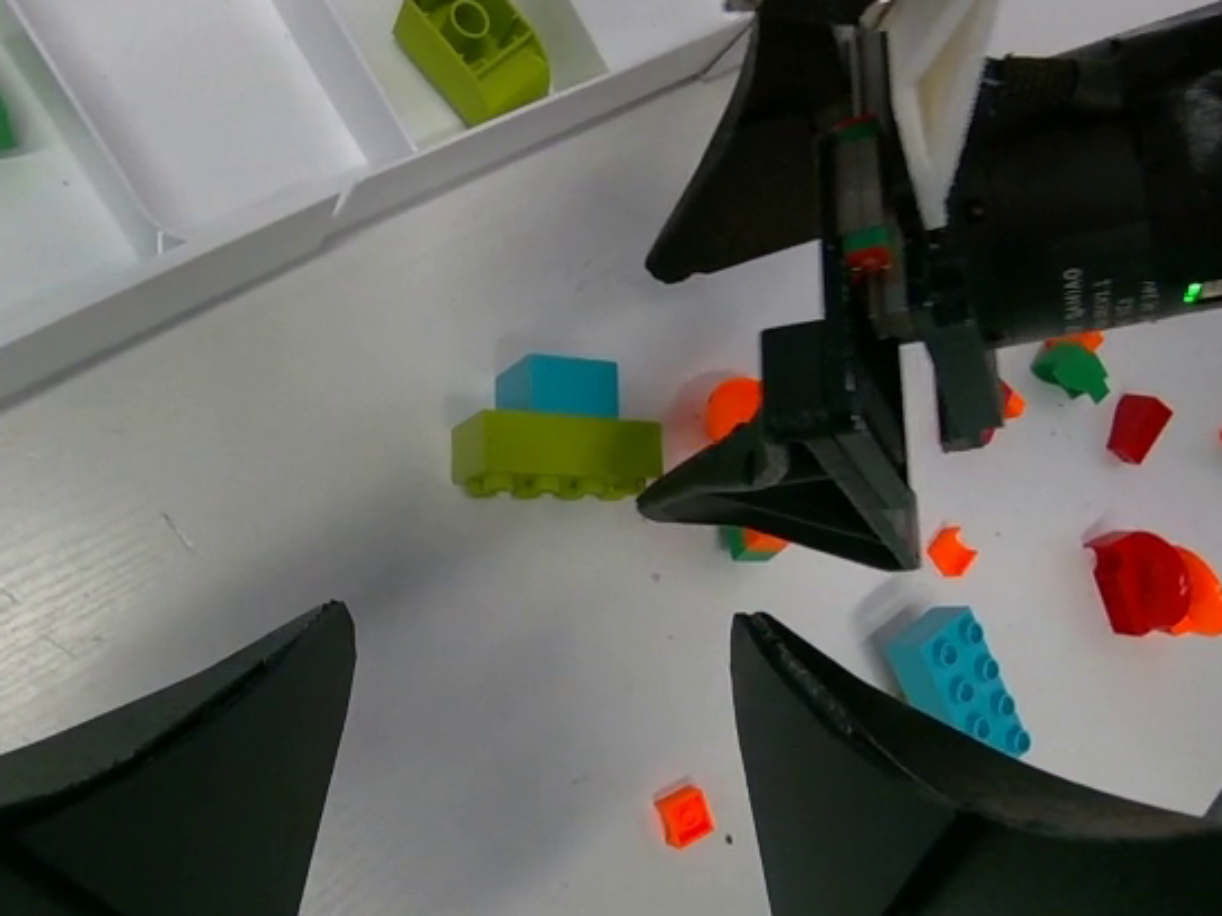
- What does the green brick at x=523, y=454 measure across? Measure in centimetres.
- 2.5 cm, roughly.
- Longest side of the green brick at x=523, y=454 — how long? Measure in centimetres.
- close to 6.8 cm
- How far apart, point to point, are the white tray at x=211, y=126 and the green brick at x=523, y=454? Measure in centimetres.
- Around 14.0 cm, point to point.
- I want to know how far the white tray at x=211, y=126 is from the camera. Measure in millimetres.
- Its depth is about 268 mm.
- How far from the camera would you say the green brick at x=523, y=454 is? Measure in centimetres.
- Looks like 27.2 cm.
